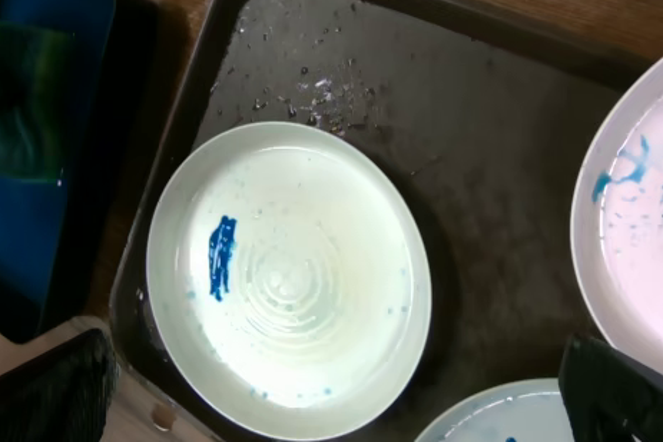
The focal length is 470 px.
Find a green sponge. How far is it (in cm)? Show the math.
Location: (22, 50)
Edge pixels: (14, 177), (24, 26)
Apparent size = √((24 - 14)² + (177 - 26)²) = 151 px
Real size ≈ 10.9 cm
Depth = focal length · real size / apparent size = 470 · 10.9 / 151 = 33.9 cm
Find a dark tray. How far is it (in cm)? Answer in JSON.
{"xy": [471, 112], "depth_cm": 24.4}
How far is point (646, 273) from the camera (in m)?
0.210
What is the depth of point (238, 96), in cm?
29.5
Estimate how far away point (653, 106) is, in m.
0.194
